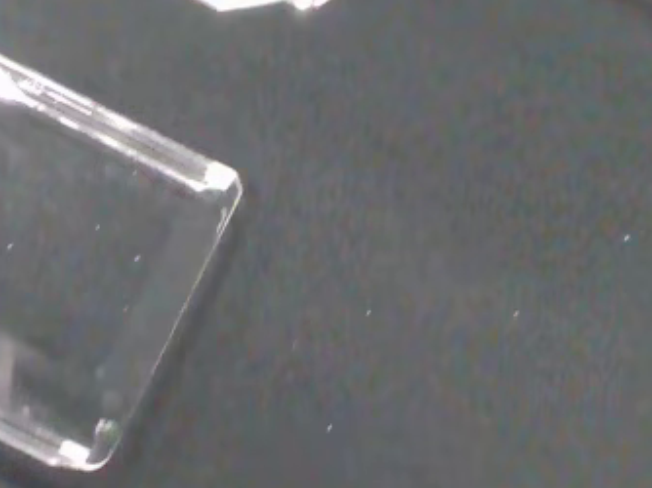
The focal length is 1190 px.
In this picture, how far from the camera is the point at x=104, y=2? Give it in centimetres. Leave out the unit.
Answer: 36.2
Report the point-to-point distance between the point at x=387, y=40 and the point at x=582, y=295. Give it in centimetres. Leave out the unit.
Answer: 10.2
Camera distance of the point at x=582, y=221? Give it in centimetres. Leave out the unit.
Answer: 38.0
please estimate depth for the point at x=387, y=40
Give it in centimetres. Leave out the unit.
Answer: 38.8
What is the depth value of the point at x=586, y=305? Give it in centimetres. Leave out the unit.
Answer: 36.7
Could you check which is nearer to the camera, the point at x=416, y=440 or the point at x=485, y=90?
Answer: point at x=416, y=440
